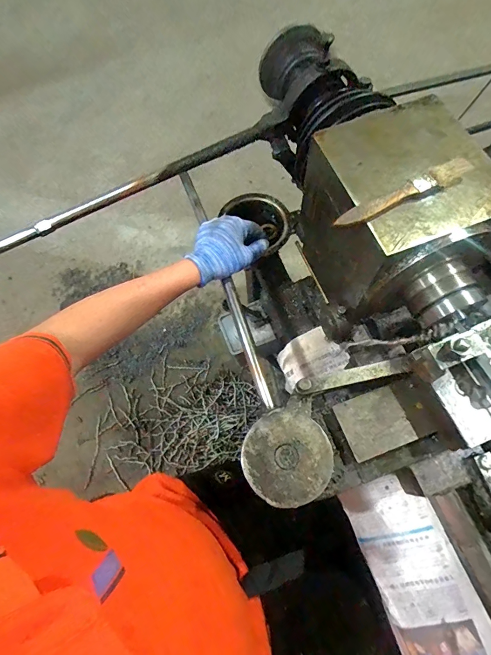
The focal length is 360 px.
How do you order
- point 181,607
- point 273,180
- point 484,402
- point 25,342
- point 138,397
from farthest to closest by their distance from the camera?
point 273,180 > point 138,397 > point 484,402 > point 25,342 > point 181,607

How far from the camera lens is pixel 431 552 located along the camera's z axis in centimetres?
47.4

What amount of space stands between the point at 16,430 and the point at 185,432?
41.23 inches

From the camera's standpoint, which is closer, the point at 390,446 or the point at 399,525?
the point at 390,446

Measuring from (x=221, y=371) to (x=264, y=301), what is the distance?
0.70m

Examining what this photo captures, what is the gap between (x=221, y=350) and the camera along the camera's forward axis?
137.9 cm

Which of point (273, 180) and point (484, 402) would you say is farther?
point (273, 180)

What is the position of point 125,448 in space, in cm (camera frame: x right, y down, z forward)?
(-42.9, 43.1, 126.7)

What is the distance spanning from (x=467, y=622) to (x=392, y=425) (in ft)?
0.91

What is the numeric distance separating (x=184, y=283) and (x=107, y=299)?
98 millimetres

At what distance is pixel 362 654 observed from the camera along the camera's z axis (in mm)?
486

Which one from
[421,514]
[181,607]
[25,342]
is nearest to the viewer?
[181,607]

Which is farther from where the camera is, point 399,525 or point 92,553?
point 399,525

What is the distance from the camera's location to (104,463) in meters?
1.25

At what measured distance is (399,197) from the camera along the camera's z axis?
1.156 ft

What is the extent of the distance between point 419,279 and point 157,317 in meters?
1.19

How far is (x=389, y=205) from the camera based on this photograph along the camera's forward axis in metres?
0.35

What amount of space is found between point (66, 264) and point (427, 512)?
1.52 metres

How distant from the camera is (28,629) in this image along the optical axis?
0.15 meters

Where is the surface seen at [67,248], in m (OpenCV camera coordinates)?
(-0.726, -0.322, 1.448)

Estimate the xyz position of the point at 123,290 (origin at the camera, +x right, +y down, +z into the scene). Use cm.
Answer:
(-14.7, -4.4, 42.7)

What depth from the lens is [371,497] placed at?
1.699 ft

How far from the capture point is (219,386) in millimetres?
1322
